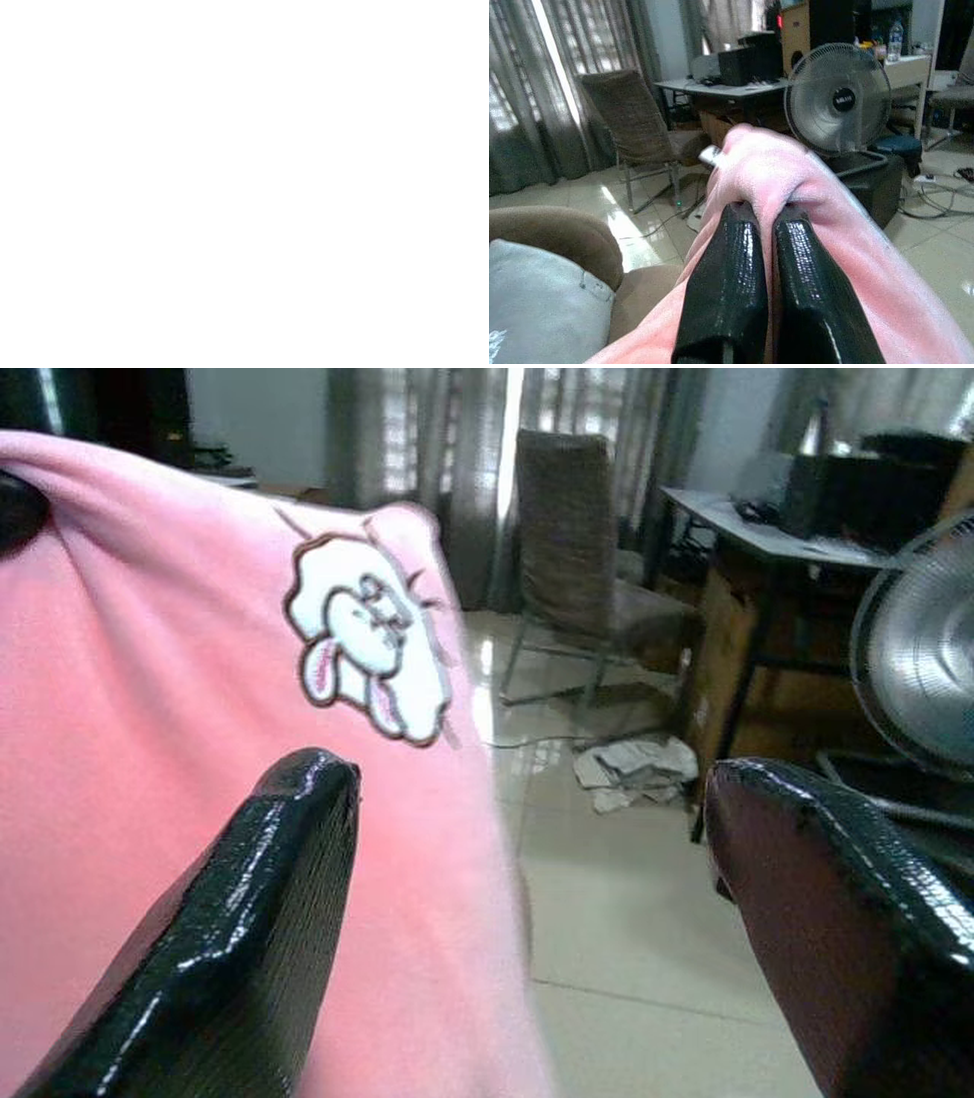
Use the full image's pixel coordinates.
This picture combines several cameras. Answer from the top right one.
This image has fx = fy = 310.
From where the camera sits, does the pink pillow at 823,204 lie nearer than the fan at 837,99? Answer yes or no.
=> Yes.
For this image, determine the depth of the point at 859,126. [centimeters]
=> 120.5 cm.
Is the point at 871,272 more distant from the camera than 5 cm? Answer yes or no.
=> Yes.
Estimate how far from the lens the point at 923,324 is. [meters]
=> 0.099 m.
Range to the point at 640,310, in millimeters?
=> 664 mm.
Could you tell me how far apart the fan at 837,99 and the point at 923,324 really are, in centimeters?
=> 117.1 cm.
